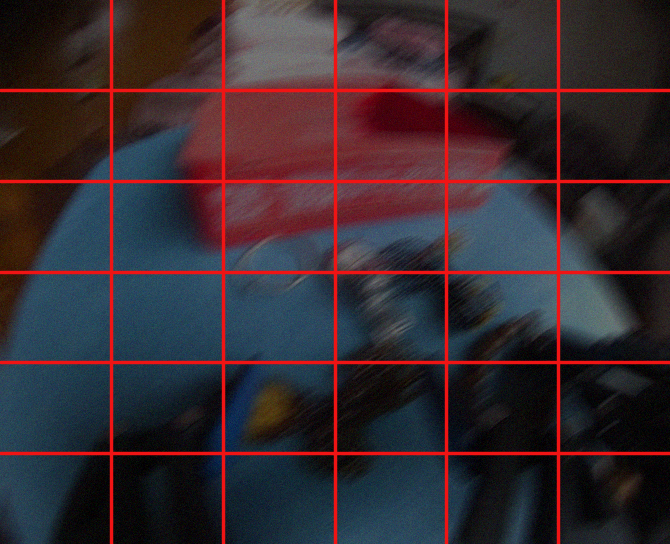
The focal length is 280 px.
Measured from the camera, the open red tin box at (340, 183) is 17.2 cm away.
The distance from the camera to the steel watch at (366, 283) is 14.3 cm.
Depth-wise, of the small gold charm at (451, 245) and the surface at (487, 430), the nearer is the surface at (487, 430).
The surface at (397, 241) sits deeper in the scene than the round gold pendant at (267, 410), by 8.1 cm.
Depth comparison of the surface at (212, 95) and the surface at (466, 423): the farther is the surface at (212, 95).
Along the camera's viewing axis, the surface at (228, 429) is 6.7 cm out.
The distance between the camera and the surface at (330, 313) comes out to 15.3 cm.
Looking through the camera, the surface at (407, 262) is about 16.8 cm away.
